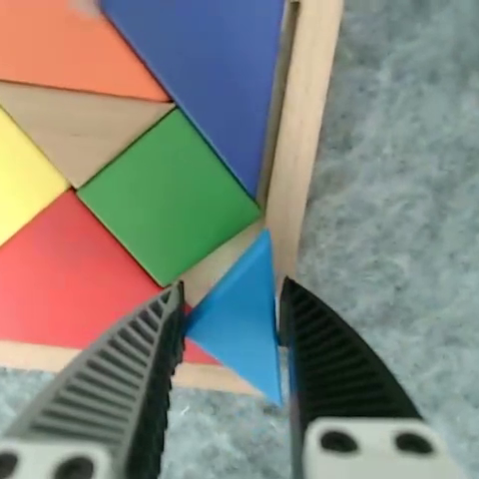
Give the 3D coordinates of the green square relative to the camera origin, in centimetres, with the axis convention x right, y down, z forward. (-1.8, -1.0, 12.0)
